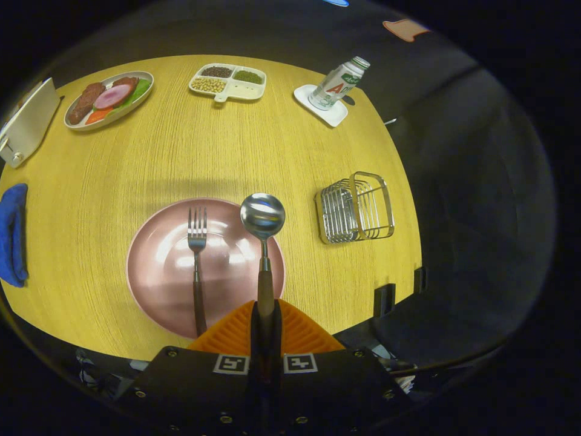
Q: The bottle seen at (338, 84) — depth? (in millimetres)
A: Approximately 329 millimetres.
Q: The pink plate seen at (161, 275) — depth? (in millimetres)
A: Approximately 201 millimetres.
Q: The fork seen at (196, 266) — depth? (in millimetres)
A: Approximately 220 millimetres.
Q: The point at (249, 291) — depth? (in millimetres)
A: Approximately 243 millimetres.
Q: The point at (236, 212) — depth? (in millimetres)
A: Approximately 247 millimetres.
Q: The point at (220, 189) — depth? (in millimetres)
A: Approximately 268 millimetres.
